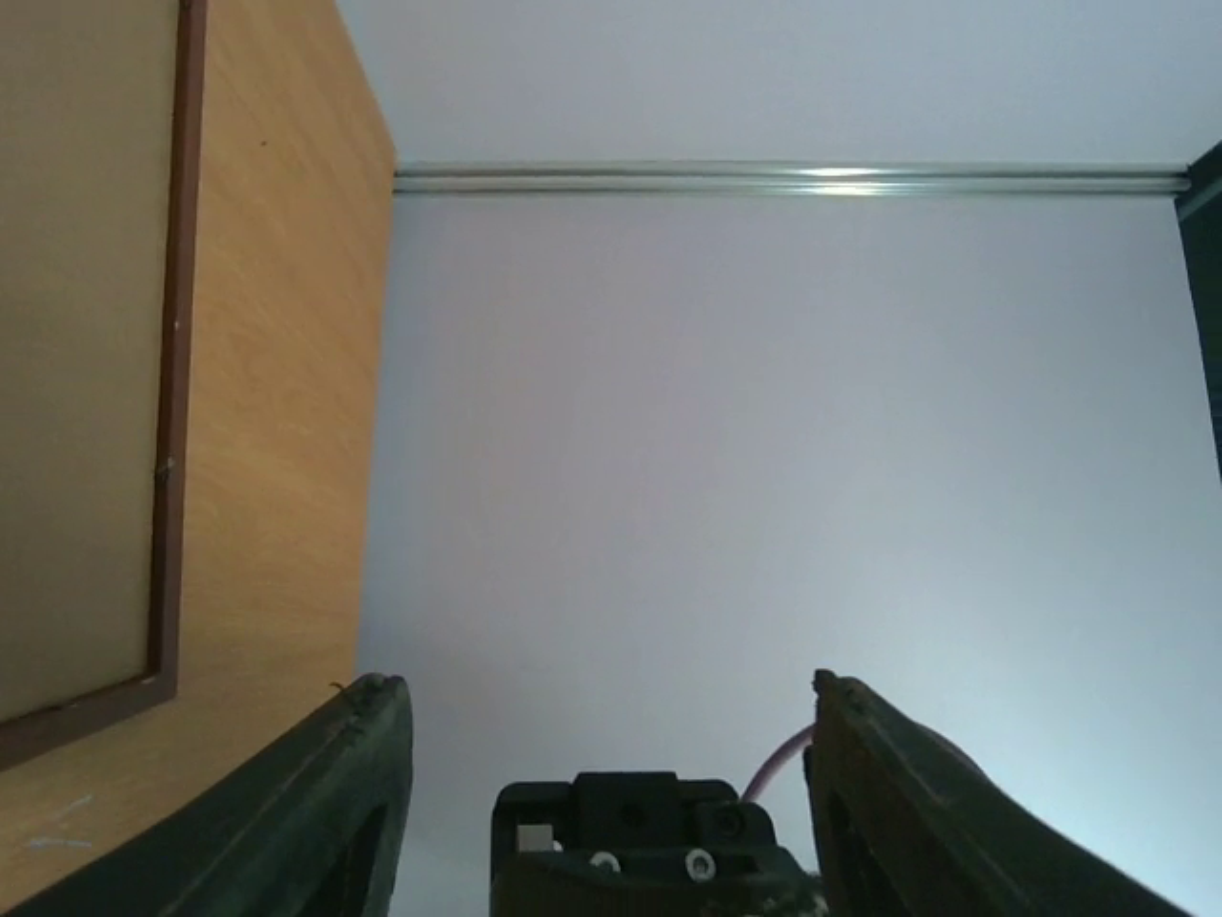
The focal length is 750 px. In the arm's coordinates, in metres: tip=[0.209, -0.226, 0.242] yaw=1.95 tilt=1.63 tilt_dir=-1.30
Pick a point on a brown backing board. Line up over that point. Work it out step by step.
Brown backing board: at (41, 730)
Spot straight below the gripper: left of the image
Error right in the image: about -0.136 m (measured parallel to the ground, though from here the point appears right of the landing spot)
Error up in the image: about 0.168 m
Image right, in the arm's axes = (cos(yaw), sin(yaw)) = (cos(1.95), sin(1.95)) = (-0.370, 0.929)
Image up, in the arm's axes = (-sin(yaw), cos(yaw)) = (-0.929, -0.370)
Move = error right * image right + error up * image up = -0.136 * (-0.370, 0.929) + 0.168 * (-0.929, -0.370) = (-0.106, -0.189) m
Target = tip + move = (0.209, -0.226) + (-0.106, -0.189) = (0.103, -0.415) m
Length of the move = sqrt((-0.106)^2 + (-0.189)^2) = 0.217 m
Lined up to begin with (within 0.02 m)? 0.217 >= 0.02, so no
